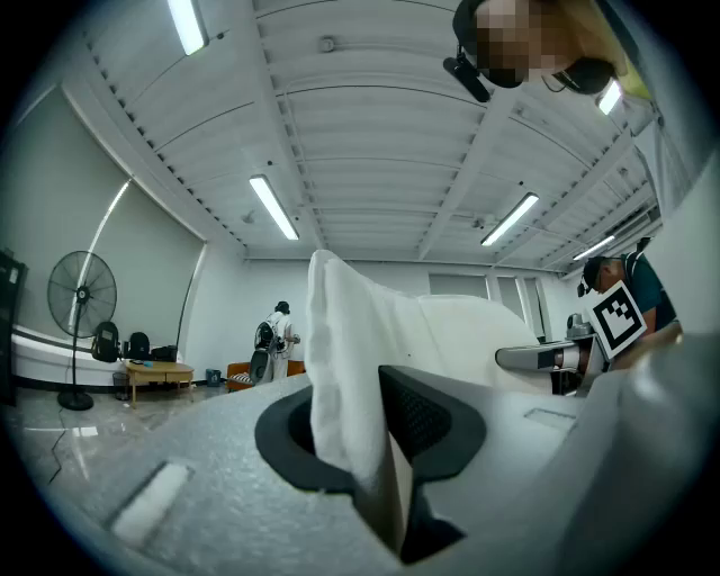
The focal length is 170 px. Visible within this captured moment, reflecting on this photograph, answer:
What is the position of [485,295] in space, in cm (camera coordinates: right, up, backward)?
(281.3, -24.9, -335.8)

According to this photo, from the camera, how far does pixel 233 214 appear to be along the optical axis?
2.360 m

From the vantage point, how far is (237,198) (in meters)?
2.039

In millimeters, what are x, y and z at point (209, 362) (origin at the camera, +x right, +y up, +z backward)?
(-2867, -1491, -2426)

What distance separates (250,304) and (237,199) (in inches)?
83.03

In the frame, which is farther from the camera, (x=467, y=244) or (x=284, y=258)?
(x=284, y=258)

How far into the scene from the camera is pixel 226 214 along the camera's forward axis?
7.654 ft

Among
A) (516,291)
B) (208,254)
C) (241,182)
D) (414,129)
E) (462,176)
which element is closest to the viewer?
(414,129)

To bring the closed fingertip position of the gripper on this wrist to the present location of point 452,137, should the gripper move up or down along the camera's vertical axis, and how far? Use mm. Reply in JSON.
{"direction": "up", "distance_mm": 1477}

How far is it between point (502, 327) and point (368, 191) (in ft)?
7.344

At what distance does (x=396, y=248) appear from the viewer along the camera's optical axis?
3306 millimetres

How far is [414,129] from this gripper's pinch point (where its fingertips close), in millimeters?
1928

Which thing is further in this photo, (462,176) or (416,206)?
(416,206)

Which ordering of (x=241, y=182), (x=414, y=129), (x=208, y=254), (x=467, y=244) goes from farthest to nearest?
(x=467, y=244), (x=208, y=254), (x=241, y=182), (x=414, y=129)

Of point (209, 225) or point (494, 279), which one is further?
point (494, 279)

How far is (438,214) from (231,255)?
12.852ft

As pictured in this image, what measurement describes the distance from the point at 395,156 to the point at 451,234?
1.804 meters

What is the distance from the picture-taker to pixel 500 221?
210.5 centimetres

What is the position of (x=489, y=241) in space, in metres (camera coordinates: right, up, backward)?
(2.019, 0.677, -2.260)

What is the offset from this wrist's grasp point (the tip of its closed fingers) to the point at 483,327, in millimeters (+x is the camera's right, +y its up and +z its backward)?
(139, 1, -66)

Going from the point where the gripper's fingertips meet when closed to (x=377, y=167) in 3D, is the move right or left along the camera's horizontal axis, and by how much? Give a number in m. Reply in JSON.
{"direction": "right", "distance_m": 0.173}

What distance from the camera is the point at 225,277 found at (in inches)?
114.83

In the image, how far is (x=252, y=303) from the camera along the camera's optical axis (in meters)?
3.228

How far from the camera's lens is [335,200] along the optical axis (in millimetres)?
2193

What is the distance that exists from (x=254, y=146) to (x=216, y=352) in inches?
138.92

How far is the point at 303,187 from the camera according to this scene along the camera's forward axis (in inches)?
74.43

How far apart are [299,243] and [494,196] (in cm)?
338.3
